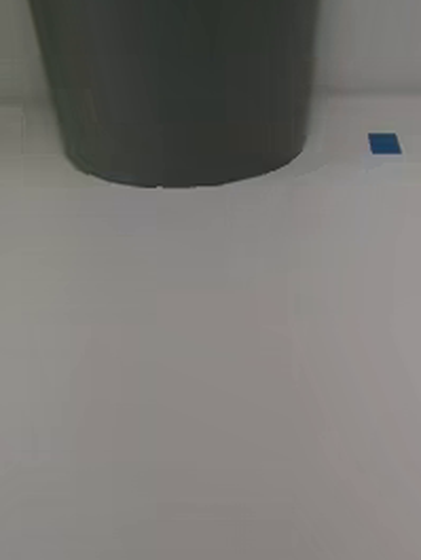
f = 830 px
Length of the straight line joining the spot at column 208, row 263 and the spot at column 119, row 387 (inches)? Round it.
About 4 inches.
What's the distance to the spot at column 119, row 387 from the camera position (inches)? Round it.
Looks like 13 inches.
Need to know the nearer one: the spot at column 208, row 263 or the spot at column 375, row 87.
Looks like the spot at column 208, row 263.
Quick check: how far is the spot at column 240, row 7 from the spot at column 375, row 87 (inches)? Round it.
It's about 9 inches.
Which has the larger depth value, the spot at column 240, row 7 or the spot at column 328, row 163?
I'd go with the spot at column 328, row 163.
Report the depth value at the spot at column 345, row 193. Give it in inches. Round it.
About 19 inches from the camera.
